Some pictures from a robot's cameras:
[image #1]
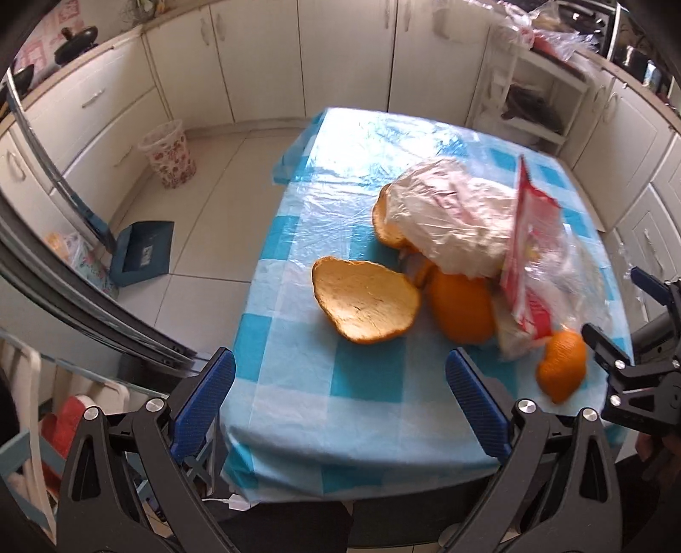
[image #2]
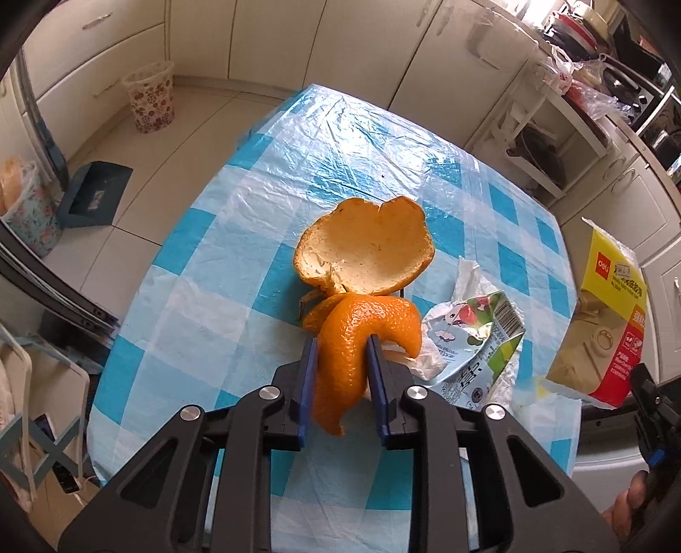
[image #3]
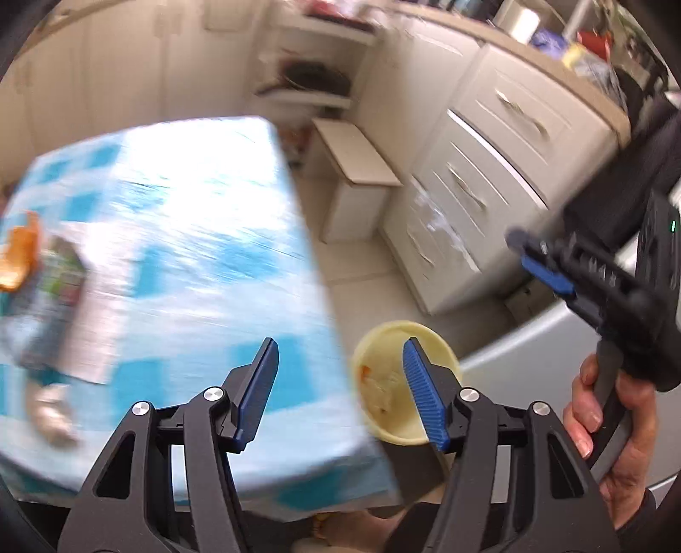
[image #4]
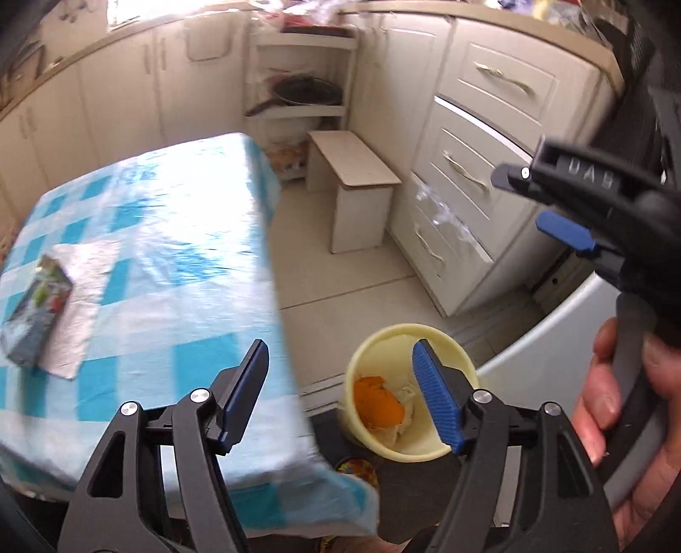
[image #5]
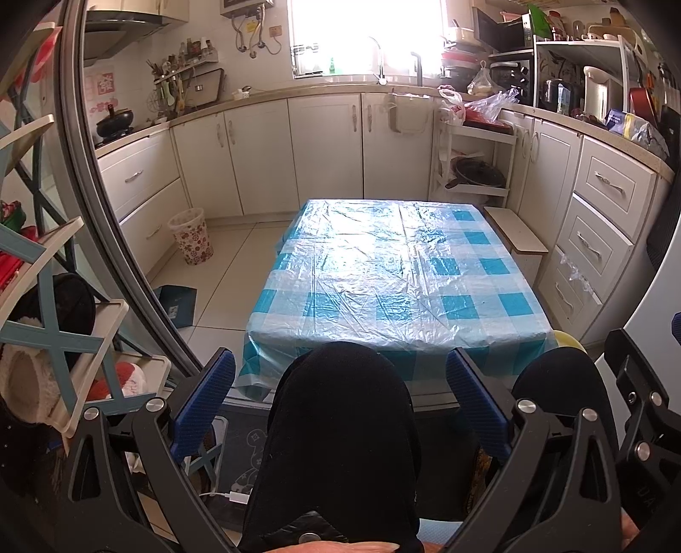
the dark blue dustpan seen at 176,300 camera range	1.03 m
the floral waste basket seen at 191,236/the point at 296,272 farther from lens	the floral waste basket seen at 191,236
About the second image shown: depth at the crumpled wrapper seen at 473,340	0.15 m
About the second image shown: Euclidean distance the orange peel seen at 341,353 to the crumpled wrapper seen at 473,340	0.10 m
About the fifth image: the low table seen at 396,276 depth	0.45 m
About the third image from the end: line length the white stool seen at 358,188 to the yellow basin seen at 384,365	0.45 m
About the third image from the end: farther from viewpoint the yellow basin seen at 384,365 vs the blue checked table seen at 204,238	the yellow basin
